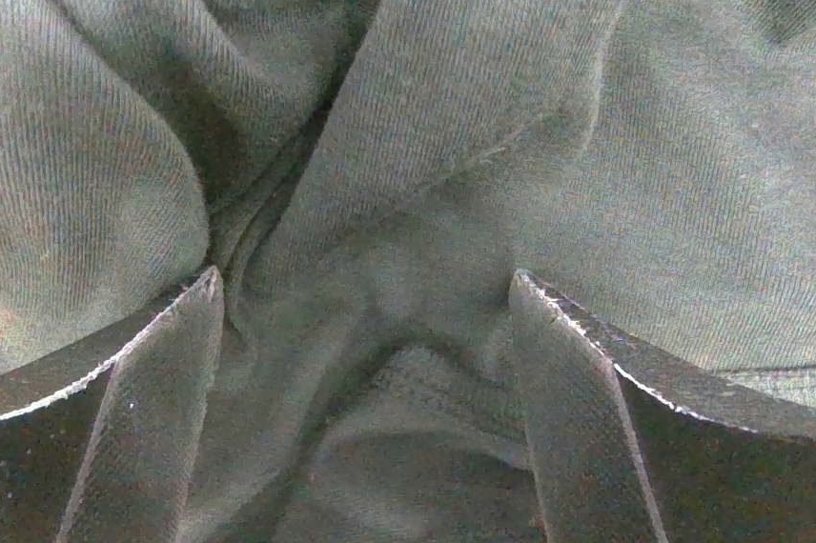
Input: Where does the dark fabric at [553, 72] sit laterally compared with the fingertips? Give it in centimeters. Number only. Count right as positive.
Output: 3.4
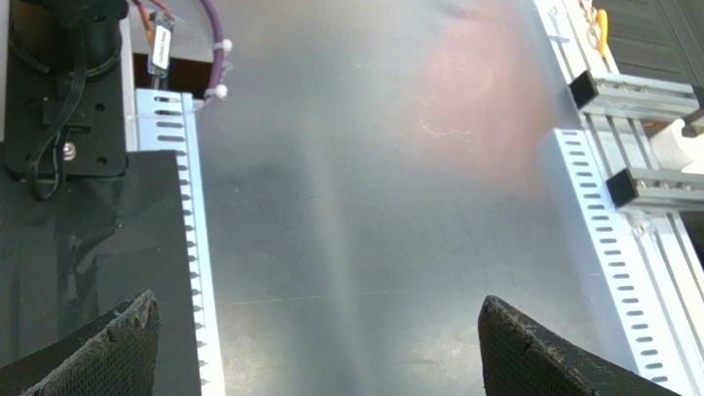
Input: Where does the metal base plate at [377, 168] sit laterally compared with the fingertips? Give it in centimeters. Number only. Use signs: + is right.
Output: 4.2
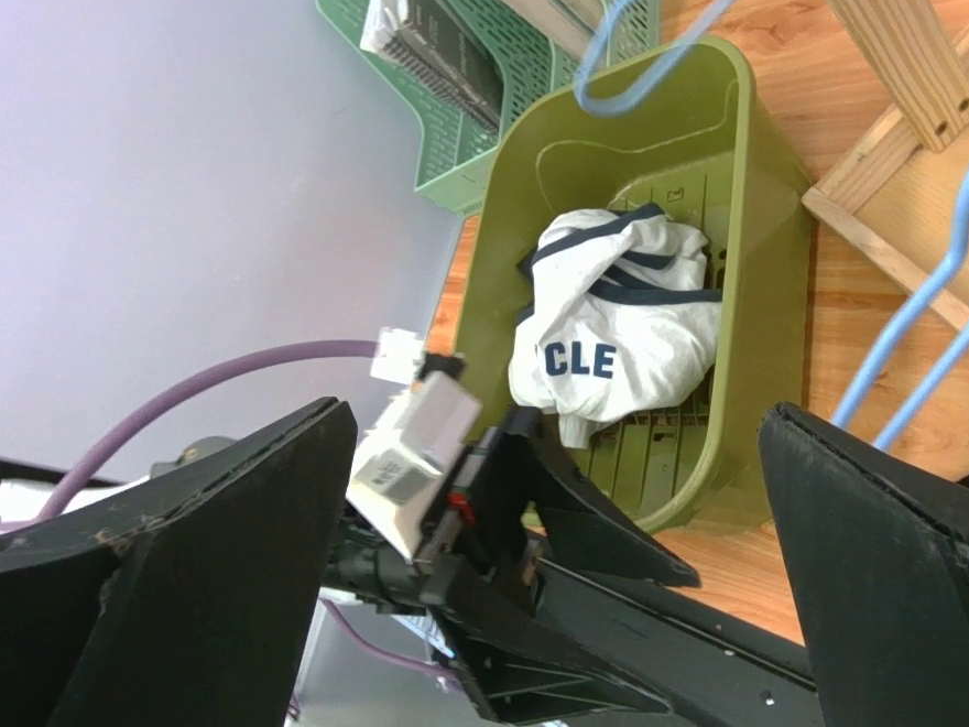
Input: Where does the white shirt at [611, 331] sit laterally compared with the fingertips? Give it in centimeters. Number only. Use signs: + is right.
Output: 4.7
